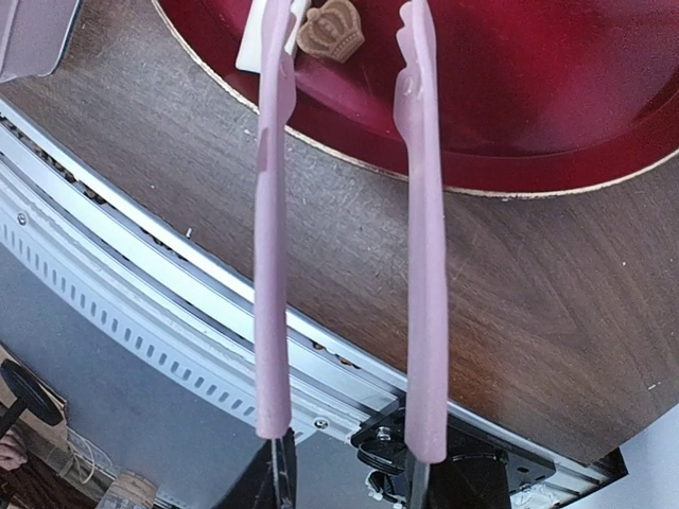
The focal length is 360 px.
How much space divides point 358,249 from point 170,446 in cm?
32.0

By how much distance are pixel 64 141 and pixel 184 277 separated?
118 millimetres

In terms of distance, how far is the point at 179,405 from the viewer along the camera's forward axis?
0.269 metres

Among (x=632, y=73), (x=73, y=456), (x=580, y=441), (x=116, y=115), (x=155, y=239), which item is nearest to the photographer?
(x=632, y=73)

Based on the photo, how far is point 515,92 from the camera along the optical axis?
0.132 metres

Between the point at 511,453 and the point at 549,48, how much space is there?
289mm

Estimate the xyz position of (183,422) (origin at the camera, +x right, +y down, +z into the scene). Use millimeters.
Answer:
(-149, 157, 284)

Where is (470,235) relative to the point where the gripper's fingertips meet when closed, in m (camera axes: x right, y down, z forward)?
(0.060, -0.062, 0.077)

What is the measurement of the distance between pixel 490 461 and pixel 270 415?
242 mm

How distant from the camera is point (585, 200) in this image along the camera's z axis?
0.496 ft

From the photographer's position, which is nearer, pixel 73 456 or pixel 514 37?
pixel 514 37

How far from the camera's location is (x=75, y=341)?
25.3 centimetres

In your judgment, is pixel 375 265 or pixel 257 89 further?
pixel 375 265

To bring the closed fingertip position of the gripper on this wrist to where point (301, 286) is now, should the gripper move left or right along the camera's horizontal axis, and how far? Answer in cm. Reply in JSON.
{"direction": "left", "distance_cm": 2.5}

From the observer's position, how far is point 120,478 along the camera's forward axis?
383 millimetres

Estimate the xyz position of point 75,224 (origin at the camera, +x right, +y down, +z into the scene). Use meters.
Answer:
(-0.182, -0.019, 0.197)

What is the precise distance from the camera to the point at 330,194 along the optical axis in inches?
6.62

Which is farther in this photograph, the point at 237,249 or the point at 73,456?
the point at 73,456

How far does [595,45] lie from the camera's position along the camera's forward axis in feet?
0.374

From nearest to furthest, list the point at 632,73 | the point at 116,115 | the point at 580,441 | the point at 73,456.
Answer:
the point at 632,73 < the point at 116,115 < the point at 580,441 < the point at 73,456

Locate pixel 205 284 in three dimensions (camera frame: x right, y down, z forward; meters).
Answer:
(-0.084, 0.020, 0.205)

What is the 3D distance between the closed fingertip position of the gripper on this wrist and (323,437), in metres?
0.193

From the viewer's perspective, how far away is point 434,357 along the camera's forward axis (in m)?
0.067

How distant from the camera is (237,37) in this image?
13.1 cm

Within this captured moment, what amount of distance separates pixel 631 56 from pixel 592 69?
0.082 ft

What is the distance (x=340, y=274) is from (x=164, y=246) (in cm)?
10.8

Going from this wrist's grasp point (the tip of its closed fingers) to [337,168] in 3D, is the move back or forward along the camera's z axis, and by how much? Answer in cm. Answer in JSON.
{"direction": "forward", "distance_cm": 7.0}
